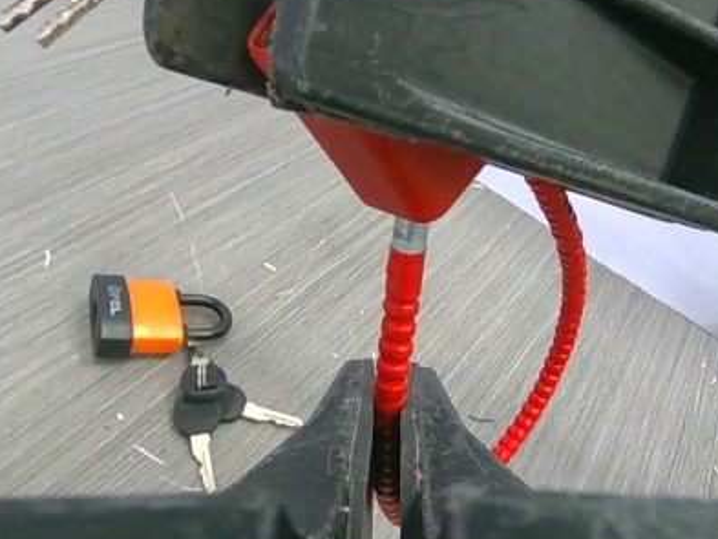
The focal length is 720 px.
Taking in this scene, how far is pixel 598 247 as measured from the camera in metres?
0.61

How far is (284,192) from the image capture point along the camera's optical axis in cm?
51.5

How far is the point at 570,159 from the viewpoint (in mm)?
87

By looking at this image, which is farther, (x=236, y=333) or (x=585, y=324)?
(x=585, y=324)

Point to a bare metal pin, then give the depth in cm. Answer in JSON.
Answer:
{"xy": [406, 234], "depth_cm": 10.0}

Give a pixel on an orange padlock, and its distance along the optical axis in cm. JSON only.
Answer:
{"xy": [147, 313], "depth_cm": 36.9}

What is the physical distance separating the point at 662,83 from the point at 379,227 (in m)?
0.42

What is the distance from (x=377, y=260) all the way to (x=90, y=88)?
24.6cm

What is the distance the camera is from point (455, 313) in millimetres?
477

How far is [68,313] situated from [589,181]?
0.34 meters

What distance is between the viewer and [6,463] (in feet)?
1.02

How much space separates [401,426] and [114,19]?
600mm

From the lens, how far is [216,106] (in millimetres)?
569

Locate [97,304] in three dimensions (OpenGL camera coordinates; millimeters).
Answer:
(-130, -18, -363)

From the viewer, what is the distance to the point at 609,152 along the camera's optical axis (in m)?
0.10

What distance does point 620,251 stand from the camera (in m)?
0.61

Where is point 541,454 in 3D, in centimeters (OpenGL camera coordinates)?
(10.7, -10.8, -40.9)

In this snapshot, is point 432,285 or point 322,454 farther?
point 432,285

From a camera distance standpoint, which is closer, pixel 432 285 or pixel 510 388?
pixel 510 388
